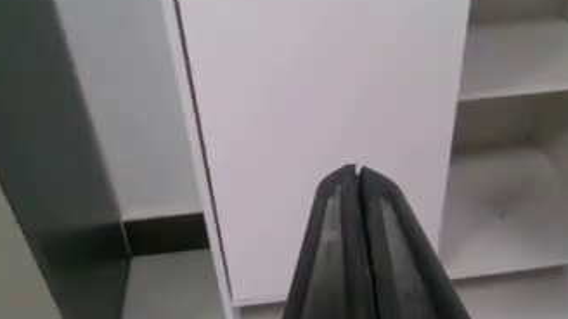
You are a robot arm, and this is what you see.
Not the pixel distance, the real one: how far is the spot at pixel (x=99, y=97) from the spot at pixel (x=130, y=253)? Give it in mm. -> ~289mm
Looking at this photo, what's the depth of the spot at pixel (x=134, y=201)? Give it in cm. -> The depth is 95.9cm.
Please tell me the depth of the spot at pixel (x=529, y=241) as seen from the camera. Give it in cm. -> The camera is 75.7cm from the spot at pixel (x=529, y=241).
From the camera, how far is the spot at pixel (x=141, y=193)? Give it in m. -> About 0.953m from the camera.
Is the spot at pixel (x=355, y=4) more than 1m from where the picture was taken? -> No
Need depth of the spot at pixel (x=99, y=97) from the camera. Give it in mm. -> Somewhere near 861mm.
